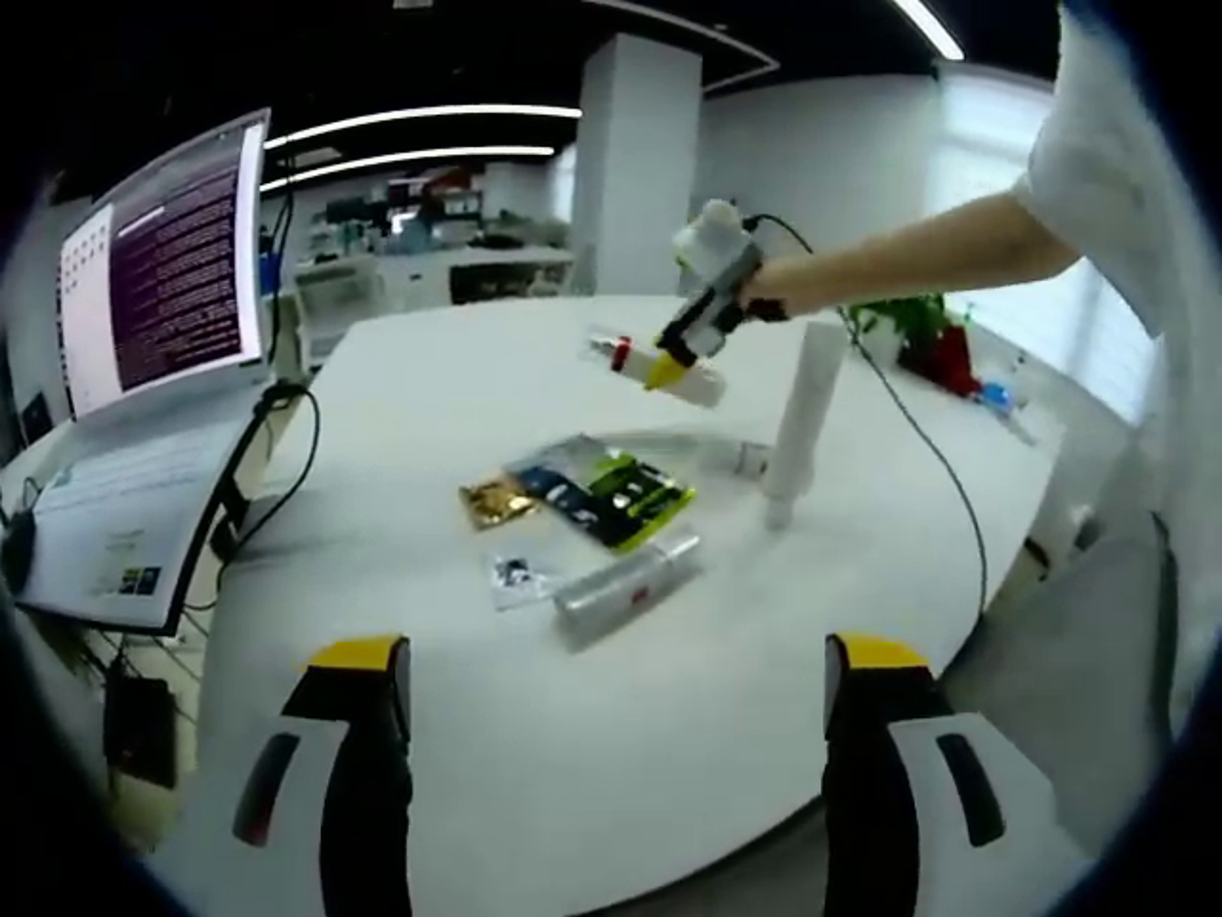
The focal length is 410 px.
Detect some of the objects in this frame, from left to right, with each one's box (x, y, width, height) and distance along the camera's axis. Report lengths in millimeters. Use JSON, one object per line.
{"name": "gold snack packet", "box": [458, 476, 80, 55], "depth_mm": 350}
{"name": "small white packet", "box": [487, 554, 71, 57], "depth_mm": 287}
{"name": "white cylindrical tube", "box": [554, 525, 147, 111], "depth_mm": 248}
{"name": "white bottle", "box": [586, 332, 140, 77], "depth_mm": 430}
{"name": "white cylindrical tube", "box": [762, 323, 86, 206], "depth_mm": 326}
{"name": "green potted plant", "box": [848, 294, 103, 71], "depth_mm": 808}

